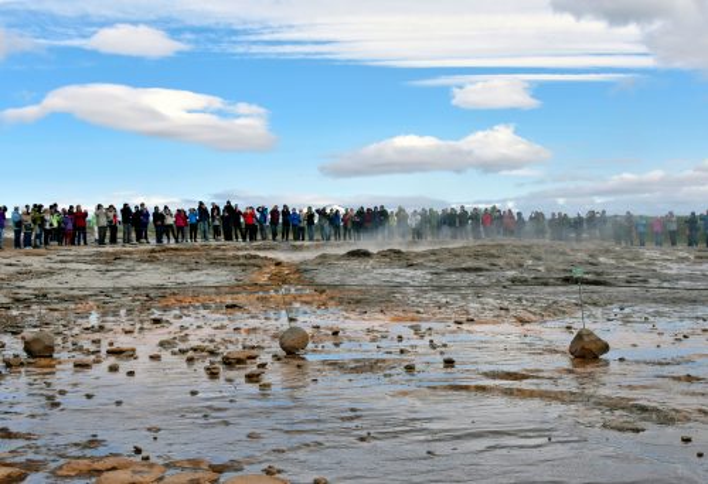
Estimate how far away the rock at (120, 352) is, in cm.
1059.4
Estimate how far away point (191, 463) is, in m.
5.65
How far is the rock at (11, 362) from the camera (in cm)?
975.0
